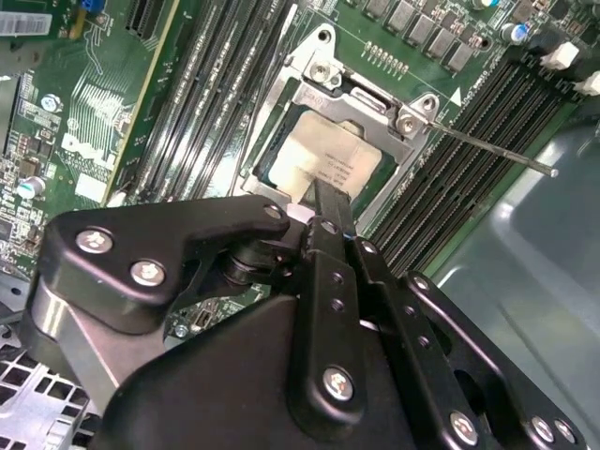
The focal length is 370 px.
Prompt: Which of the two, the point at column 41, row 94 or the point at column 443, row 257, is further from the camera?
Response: the point at column 443, row 257

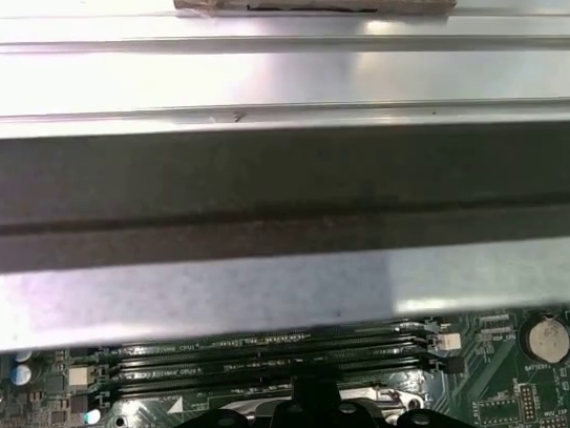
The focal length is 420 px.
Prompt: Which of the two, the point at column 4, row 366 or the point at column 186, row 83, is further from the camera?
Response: the point at column 186, row 83

